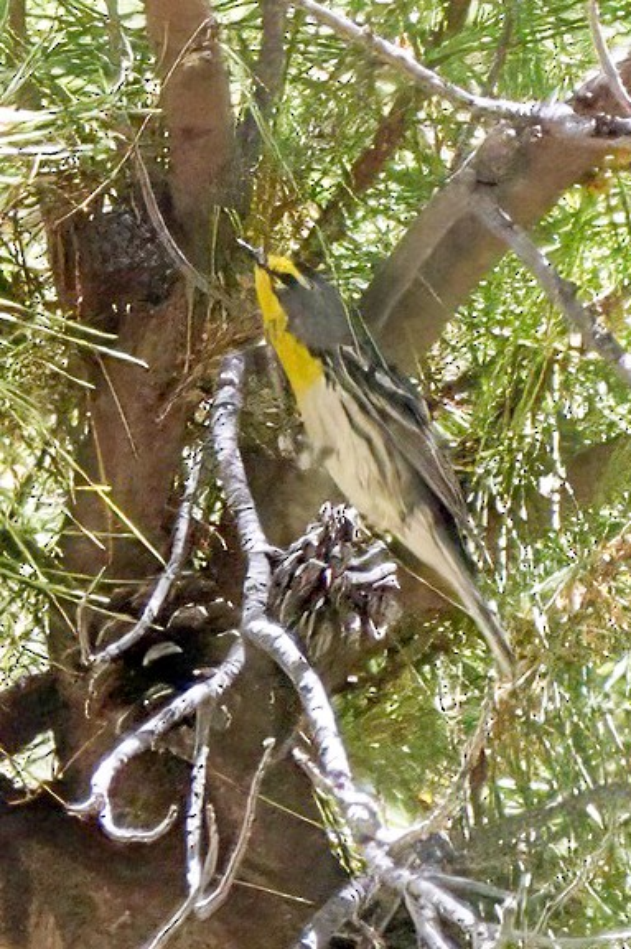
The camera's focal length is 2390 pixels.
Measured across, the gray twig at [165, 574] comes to 3 mm.
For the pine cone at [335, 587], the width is 42 mm.
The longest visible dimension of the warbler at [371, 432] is 131 mm.
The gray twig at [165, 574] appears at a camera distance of 603 mm.
